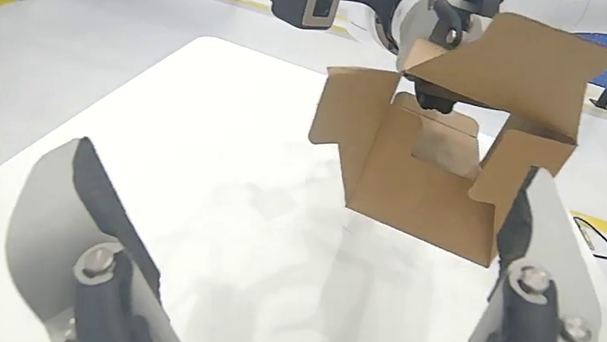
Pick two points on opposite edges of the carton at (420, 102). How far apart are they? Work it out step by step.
True size ≈ 10.1 cm
Endpoints: (338, 67), (563, 164)
Size in pixels = √((563 − 338)² + (164 − 67)²) = 245 px
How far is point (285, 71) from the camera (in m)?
0.653
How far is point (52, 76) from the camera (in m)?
1.585
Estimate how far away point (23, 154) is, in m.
0.348
